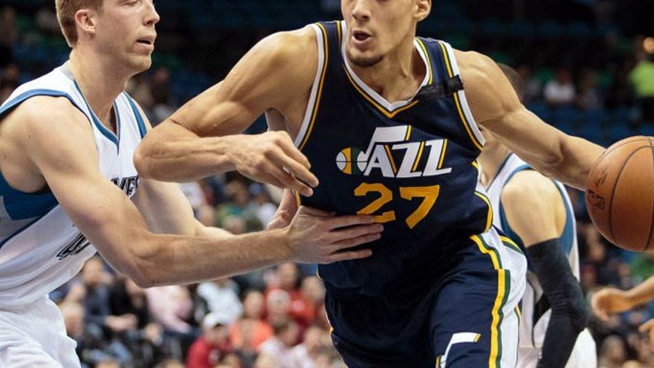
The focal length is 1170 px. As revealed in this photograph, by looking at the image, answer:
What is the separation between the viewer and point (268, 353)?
9.70 meters

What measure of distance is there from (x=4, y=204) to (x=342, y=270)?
1.16 meters

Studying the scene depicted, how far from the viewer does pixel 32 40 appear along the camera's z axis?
1492 cm

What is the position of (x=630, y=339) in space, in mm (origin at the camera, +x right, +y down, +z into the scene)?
(3051, 1559, 11811)

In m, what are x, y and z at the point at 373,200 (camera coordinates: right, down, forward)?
(0.16, 0.05, 3.95)

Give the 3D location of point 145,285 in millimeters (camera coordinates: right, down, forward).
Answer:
(-571, 320, 3694)

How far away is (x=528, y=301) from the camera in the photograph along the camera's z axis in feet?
17.3

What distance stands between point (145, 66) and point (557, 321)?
82.7 inches

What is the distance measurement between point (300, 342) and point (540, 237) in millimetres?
5716

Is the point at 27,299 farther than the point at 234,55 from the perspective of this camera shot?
No

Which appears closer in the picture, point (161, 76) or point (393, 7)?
point (393, 7)

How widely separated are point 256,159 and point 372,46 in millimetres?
756

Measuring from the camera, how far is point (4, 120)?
3680 millimetres

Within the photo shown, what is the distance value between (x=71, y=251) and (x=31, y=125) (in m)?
0.53

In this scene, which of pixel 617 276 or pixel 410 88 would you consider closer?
pixel 410 88

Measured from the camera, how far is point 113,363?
8775 millimetres

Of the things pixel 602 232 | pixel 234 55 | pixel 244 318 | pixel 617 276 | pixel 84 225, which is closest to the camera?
pixel 84 225

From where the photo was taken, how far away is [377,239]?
3964 mm

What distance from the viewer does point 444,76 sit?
403 centimetres

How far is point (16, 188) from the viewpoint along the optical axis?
369cm

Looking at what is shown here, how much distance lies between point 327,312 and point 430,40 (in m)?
1.07

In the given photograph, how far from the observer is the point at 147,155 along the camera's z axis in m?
3.69

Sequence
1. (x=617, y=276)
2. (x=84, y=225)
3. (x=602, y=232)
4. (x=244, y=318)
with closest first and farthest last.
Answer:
(x=84, y=225), (x=602, y=232), (x=244, y=318), (x=617, y=276)
